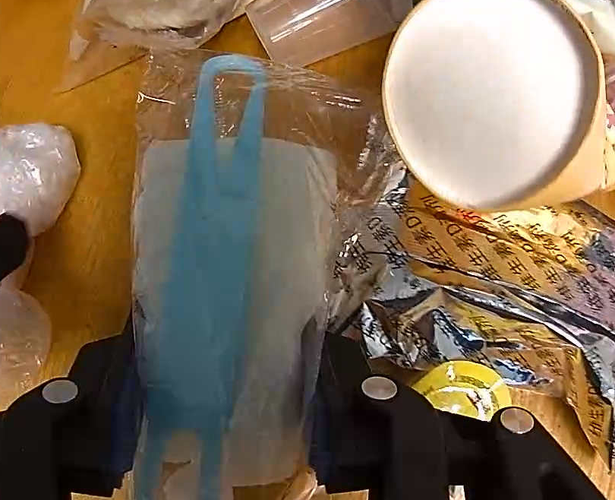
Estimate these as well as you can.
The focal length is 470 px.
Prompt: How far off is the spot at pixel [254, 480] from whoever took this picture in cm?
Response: The camera is 9 cm from the spot at pixel [254, 480].

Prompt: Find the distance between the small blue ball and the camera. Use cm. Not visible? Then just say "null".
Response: null

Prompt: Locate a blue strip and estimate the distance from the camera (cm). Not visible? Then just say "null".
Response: [221, 252], 9 cm

